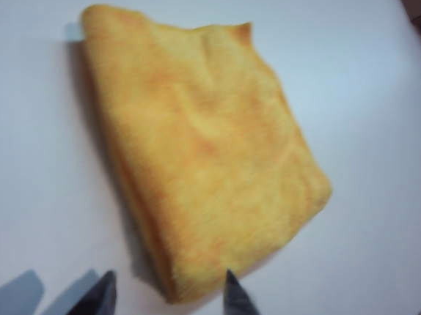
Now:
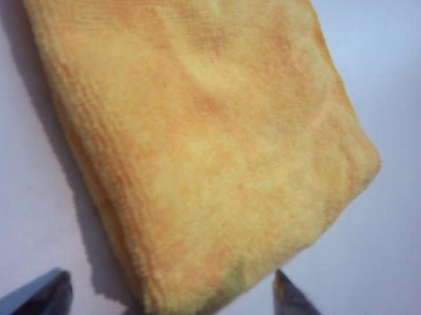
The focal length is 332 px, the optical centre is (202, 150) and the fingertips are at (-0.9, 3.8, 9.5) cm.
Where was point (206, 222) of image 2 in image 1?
[208, 224]
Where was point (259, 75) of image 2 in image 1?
[240, 126]
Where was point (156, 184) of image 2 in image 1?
[177, 198]
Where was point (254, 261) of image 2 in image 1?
[240, 252]
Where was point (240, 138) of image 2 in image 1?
[229, 169]
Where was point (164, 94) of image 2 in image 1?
[179, 141]
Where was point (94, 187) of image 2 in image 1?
[136, 202]
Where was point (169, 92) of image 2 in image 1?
[182, 139]
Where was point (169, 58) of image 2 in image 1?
[181, 117]
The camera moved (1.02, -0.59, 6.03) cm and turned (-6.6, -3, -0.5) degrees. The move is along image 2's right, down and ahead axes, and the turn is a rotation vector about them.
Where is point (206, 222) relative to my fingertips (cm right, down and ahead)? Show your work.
In image 1: (208, 224)
Lens distortion: small
Corrected for the turn = (208, 224) rotated by (6.6, 3, 0.5) degrees = (225, 185)
Parallax in y = 185 − 222 = -37 px
Pixels from centre = 185 − 150 = 35 px
Depth = (focal length × move down − pixels from centre × move ahead) / parallax = (332 × (-0.59) − 35 × 6.03) / (-37) = (-195.88 − 211.05) / (-37) = -406.93 / (-37) = 11.0 cm
Right of the camera = (x − centre x) × depth / focal length = (206 − 202) × 11.0 / 332 = 0.1 cm
Down from the camera = (y − centre y) × depth / focal length = (222 − 150) × 11.0 / 332 = 2.4 cm
Offset = (right, down, depth) − fingertips = (0.1, 2.4, 11.0) − (-0.9, 3.8, 9.5) = (1.0, -1.4, 1.5) cm
Between the fingers? no
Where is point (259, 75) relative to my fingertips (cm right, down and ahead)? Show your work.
In image 1: (240, 126)
Lens distortion: small
Corrected for the turn = (240, 126) rotated by (6.6, 3, 0.5) degrees = (259, 87)
Parallax in y = 87 − 75 = 12 px
Pixels from centre = 87 − 150 = -63 px
Depth = (focal length × move down − pixels from centre × move ahead) / parallax = (332 × (-0.59) − (-63) × 6.03) / 12 = (-195.88 − (-379.89)) / 12 = 184.01 / 12 = 15.3 cm
Right of the camera = (x − centre x) × depth / focal length = (259 − 202) × 15.3 / 332 = 2.6 cm
Down from the camera = (y − centre y) × depth / focal length = (75 − 150) × 15.3 / 332 = -3.5 cm
Offset = (right, down, depth) − fingertips = (2.6, -3.5, 15.3) − (-0.9, 3.8, 9.5) = (3.5, -7.3, 5.8) cm
Between the fingers? no
